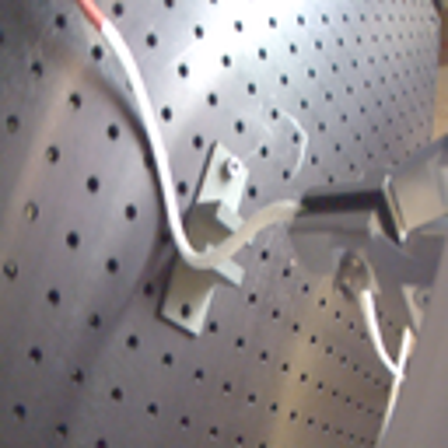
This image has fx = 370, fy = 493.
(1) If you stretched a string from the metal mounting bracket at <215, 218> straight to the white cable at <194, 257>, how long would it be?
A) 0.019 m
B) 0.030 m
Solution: A)
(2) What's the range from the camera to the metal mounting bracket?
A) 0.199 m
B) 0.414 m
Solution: A)
